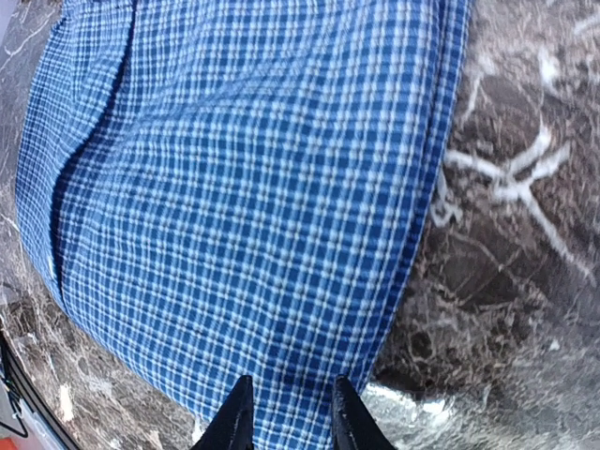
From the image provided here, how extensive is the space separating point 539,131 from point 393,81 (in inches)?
2.20

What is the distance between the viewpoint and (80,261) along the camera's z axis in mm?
128

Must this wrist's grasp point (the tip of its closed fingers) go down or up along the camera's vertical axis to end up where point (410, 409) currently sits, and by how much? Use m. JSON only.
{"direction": "down", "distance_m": 0.020}

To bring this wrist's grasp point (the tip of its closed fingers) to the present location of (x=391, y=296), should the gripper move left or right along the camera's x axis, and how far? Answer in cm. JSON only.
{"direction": "right", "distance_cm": 3.3}

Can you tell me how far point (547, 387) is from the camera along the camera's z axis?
0.08m

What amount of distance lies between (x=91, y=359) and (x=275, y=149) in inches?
8.27

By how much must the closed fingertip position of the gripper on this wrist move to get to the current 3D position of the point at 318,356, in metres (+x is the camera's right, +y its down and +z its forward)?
(0.008, -0.009, 0.005)

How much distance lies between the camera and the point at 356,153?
93mm

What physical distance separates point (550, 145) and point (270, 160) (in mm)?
98

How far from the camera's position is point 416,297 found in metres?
0.10

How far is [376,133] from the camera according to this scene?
0.09m

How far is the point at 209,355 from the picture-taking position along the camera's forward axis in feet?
0.36

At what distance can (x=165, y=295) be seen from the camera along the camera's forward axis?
117mm

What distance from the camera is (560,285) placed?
0.272 feet

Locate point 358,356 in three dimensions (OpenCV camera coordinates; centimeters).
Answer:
(2.1, 4.2, 9.5)

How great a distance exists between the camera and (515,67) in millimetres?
86

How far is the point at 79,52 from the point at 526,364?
0.26 m

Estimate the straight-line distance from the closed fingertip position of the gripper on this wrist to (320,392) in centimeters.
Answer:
1.1

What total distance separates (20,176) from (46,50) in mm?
101

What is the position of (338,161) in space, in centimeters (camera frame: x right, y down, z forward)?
(1.4, -1.9, 9.5)

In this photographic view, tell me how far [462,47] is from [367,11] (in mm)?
36

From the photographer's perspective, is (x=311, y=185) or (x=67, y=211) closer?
(x=311, y=185)

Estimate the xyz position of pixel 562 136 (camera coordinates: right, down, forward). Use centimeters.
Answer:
(9.4, -3.1, 8.1)

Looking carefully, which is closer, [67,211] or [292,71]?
[292,71]
